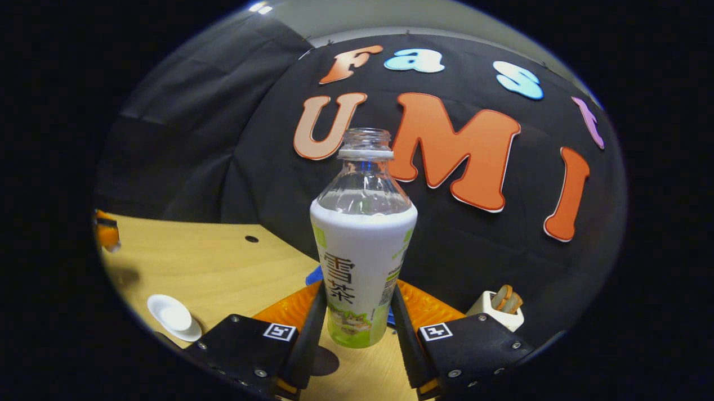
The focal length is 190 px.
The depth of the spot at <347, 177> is 9 centimeters.
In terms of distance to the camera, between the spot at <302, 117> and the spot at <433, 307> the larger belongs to the spot at <302, 117>.
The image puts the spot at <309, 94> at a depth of 66 centimeters.
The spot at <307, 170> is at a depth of 60 centimeters.
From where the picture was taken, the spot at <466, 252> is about 37 centimeters away.
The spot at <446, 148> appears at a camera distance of 40 centimeters.
